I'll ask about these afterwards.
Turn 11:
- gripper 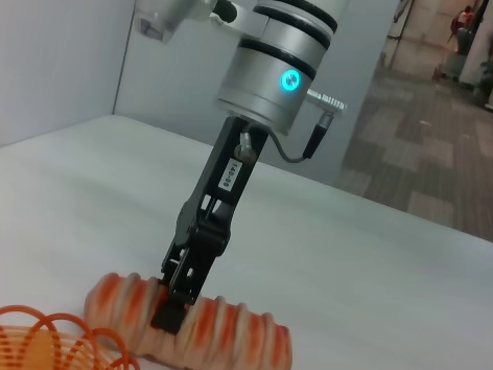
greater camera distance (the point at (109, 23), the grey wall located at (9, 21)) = the point at (109, 23)
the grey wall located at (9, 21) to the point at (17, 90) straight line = 0.081 meters
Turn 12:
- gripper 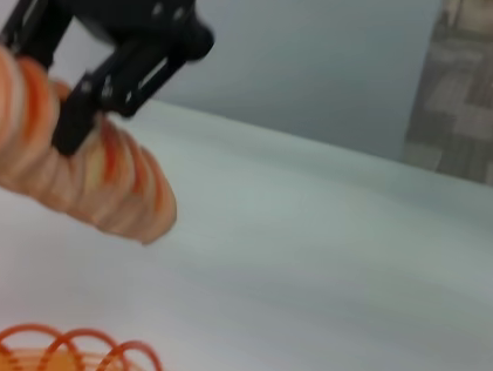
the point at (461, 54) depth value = 5.468 meters
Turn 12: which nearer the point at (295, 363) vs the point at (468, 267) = the point at (295, 363)
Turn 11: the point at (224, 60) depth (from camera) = 0.911 meters
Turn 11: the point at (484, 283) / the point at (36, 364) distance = 0.496 meters
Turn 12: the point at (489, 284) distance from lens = 0.569 meters
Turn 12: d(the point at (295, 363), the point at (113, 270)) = 0.151 meters
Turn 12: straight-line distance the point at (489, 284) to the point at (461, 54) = 5.232 meters
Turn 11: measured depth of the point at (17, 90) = 0.690 meters
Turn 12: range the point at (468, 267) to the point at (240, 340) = 0.241 meters
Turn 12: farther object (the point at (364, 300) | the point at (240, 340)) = the point at (364, 300)
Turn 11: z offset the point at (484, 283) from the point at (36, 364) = 0.337 meters
